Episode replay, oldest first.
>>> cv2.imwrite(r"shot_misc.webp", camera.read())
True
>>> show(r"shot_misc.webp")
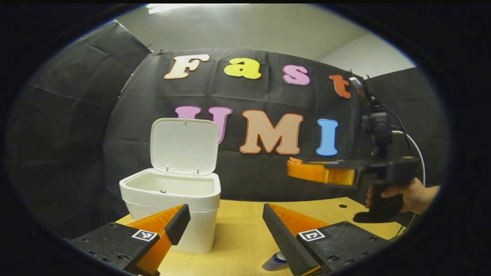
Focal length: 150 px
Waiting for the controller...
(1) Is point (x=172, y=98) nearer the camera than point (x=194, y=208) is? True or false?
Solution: False.
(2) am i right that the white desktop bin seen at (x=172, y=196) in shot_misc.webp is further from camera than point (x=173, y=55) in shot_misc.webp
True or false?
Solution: False.
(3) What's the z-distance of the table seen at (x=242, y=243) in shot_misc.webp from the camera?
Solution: The estimated depth of the table seen at (x=242, y=243) in shot_misc.webp from the camera is 37.0 cm.
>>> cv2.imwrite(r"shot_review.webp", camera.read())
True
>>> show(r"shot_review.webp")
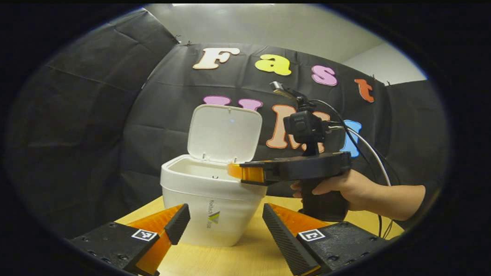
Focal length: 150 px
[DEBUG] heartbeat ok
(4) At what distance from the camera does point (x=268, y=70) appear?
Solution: Looking through the camera, point (x=268, y=70) is about 80.6 cm away.
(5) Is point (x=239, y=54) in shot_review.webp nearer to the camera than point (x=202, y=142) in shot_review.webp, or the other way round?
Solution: When point (x=202, y=142) in shot_review.webp and point (x=239, y=54) in shot_review.webp are compared by distance to the camera, the closer is point (x=202, y=142) in shot_review.webp.
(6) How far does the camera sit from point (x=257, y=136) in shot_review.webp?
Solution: Point (x=257, y=136) in shot_review.webp appears at a camera distance of 42.3 cm.
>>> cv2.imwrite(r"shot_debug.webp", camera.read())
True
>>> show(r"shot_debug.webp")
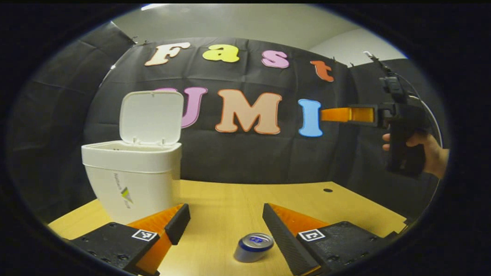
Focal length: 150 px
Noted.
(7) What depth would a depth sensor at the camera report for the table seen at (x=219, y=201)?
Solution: The range from the camera to the table seen at (x=219, y=201) is 53.2 cm.
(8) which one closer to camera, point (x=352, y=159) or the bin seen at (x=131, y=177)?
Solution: From the camera's viewpoint, the closer of point (x=352, y=159) and the bin seen at (x=131, y=177) is the bin seen at (x=131, y=177).
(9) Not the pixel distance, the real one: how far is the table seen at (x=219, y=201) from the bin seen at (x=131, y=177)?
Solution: The distance from the table seen at (x=219, y=201) to the bin seen at (x=131, y=177) is 41.1 cm.
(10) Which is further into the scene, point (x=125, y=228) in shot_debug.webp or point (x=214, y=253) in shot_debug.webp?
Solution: Comparing point (x=214, y=253) in shot_debug.webp and point (x=125, y=228) in shot_debug.webp, the more distant object is point (x=214, y=253) in shot_debug.webp.
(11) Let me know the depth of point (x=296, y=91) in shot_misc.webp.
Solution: The camera sees point (x=296, y=91) in shot_misc.webp at a depth of 79.1 cm.
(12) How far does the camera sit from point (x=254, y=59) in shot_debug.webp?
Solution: Point (x=254, y=59) in shot_debug.webp is at a depth of 76.5 cm.
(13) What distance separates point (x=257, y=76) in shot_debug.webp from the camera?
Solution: Point (x=257, y=76) in shot_debug.webp appears at a camera distance of 75.4 cm.
